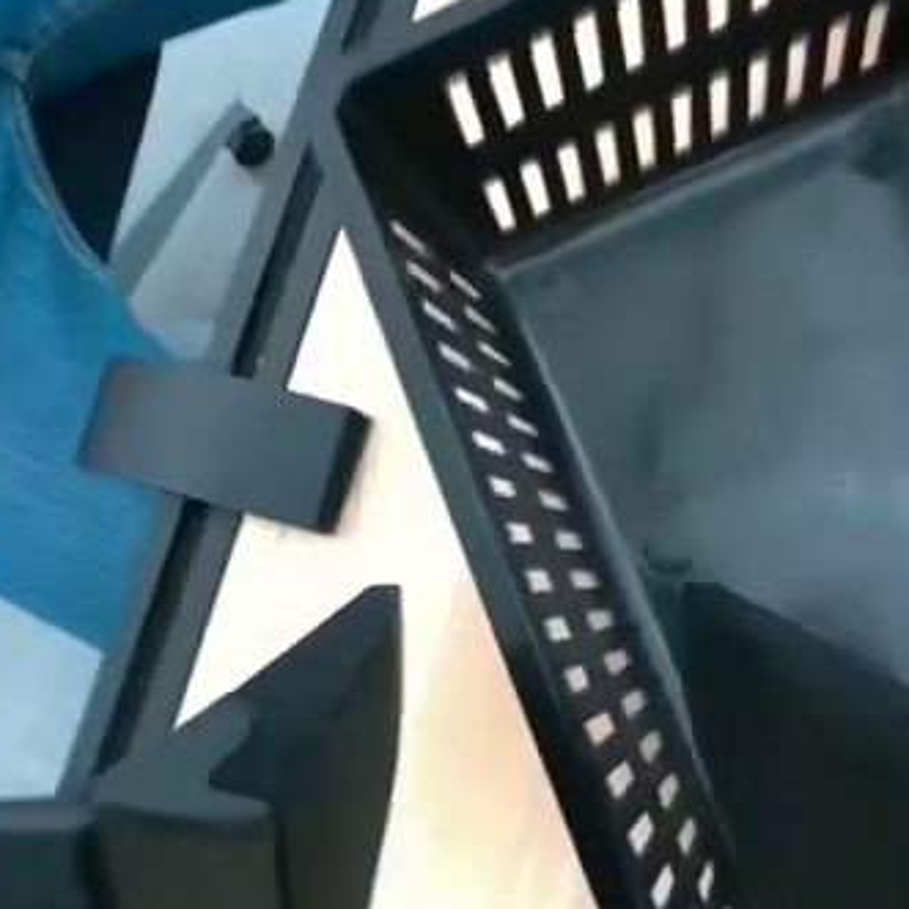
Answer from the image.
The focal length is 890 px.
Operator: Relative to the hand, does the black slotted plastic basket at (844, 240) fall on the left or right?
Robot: Right.
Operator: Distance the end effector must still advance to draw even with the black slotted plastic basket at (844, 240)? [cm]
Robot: 6.9 centimeters.
